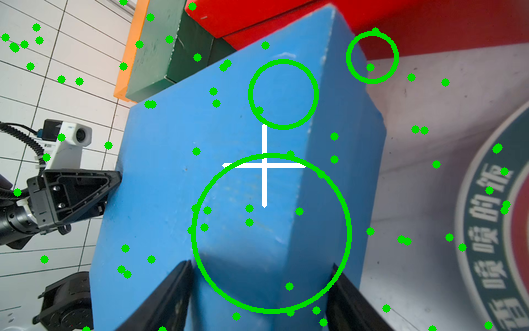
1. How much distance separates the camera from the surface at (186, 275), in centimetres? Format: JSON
{"value_cm": 8.4}
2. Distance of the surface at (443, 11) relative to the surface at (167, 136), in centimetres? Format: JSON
{"value_cm": 20.2}
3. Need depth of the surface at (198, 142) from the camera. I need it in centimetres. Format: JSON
{"value_cm": 11.7}
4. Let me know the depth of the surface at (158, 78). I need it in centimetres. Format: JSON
{"value_cm": 20.6}
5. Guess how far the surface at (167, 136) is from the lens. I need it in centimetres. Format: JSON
{"value_cm": 15.9}
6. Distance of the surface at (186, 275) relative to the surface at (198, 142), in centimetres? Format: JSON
{"value_cm": 6.9}
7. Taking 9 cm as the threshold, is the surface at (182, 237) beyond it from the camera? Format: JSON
{"value": true}
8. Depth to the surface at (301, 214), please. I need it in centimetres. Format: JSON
{"value_cm": 6.5}
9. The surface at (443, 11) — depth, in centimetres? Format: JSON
{"value_cm": 10.6}
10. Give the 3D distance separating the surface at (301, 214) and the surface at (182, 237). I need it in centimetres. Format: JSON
{"value_cm": 7.9}
